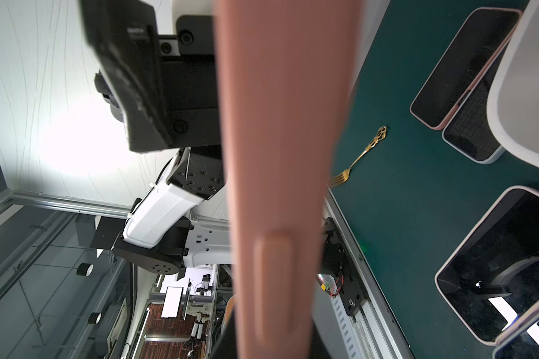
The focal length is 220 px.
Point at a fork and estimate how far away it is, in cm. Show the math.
Location: (340, 178)
Edge pixels: (332, 186), (386, 130)
Span in the image = sqrt((386 - 332)^2 + (186 - 130)^2) = 78 px
True span: about 19.1 cm
Distance from the camera = focal length * true span / span in the image = 220 * 19.1 / 78 = 53.9 cm
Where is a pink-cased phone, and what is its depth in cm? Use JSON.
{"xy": [441, 126], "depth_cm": 31.9}
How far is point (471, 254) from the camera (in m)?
0.25
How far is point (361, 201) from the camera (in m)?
0.46
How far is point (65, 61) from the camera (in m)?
0.53
